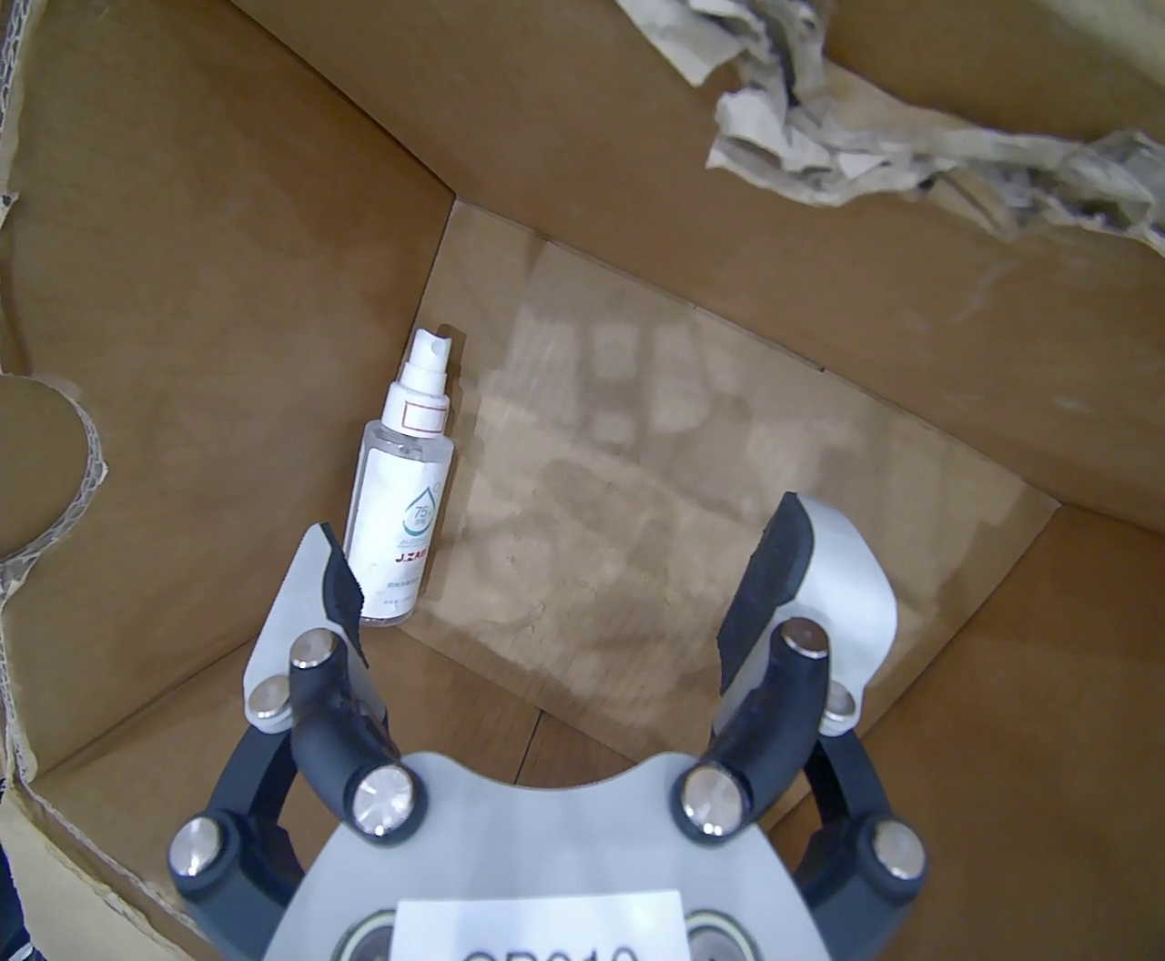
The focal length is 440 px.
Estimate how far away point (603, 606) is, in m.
0.220
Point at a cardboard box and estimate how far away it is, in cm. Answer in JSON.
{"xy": [228, 271], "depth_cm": 11.3}
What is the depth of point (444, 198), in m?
0.180
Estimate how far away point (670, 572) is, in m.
0.208
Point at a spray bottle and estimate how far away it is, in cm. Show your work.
Position in the image: (401, 492)
Endpoints: (356, 468), (446, 487)
Apparent span = √((446 - 356)² + (487 - 468)²) = 92 px
True span ≈ 4.0 cm
Distance = focal length × true span / apparent span = 440 × 4.0 / 92 = 19.1 cm
